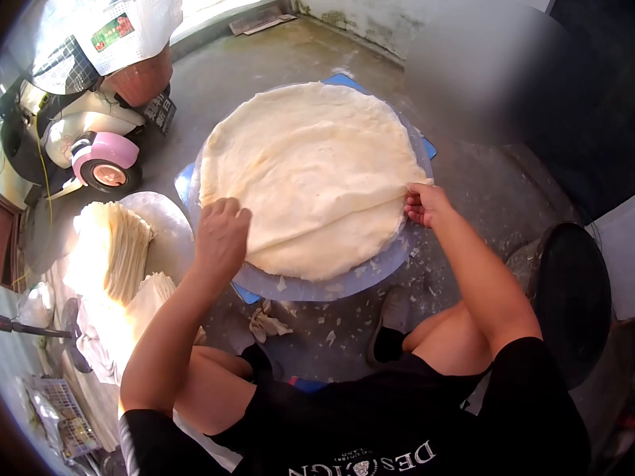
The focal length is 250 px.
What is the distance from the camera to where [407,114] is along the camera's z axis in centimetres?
94.7

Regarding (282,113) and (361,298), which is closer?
(282,113)

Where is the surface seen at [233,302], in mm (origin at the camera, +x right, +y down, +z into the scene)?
(-287, 222, 778)

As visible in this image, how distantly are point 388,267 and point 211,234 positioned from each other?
13.78 inches

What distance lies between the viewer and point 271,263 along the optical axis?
18.65 inches

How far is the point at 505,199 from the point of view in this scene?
0.890m

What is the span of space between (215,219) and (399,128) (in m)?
0.474

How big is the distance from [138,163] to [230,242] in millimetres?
937

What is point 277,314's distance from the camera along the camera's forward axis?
2.516ft

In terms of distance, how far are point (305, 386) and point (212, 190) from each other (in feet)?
1.752

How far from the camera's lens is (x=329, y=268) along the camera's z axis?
0.464m

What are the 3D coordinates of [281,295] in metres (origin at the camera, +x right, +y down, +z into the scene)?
(-0.074, 0.118, 0.485)

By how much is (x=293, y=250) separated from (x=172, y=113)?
3.591 feet

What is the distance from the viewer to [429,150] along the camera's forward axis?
22.38 inches

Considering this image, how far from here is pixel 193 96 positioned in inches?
43.81

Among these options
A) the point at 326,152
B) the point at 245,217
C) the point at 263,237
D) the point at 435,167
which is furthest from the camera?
the point at 435,167

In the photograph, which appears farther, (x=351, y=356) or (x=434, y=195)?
(x=351, y=356)

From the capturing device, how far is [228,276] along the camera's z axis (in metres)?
0.343

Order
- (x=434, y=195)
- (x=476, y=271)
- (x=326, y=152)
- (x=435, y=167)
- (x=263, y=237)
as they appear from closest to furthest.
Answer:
(x=476, y=271)
(x=434, y=195)
(x=263, y=237)
(x=326, y=152)
(x=435, y=167)

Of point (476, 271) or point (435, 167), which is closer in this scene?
point (476, 271)

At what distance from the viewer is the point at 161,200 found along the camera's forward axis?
2.009 feet

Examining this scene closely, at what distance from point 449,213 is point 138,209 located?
2.731ft

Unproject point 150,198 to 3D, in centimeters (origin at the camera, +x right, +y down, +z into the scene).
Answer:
(-51.8, -11.3, 61.9)
